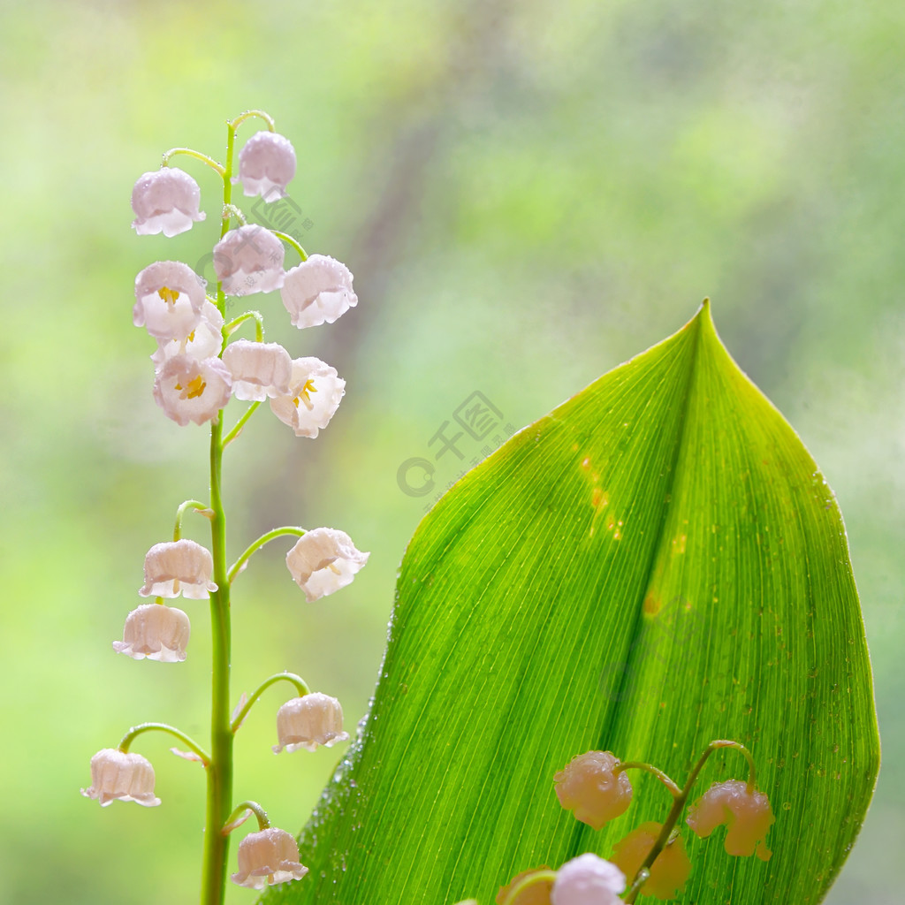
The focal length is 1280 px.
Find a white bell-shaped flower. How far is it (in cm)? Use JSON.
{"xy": [324, 562], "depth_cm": 12.4}
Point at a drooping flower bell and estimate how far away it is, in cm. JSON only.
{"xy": [735, 817], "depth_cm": 10.8}
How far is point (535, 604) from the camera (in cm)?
13.0
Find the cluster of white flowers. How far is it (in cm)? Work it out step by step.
Location: (201, 402)
Edges: (233, 879), (244, 114)
Apparent size = sqrt((244 - 233)^2 + (879 - 114)^2) = 765 px
Real size: about 7.1 cm
Distance from the camera = focal length * real size / apparent size = 1280 * 7.1 / 765 = 11.9 cm
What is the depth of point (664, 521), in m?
0.129
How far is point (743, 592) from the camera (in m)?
0.127
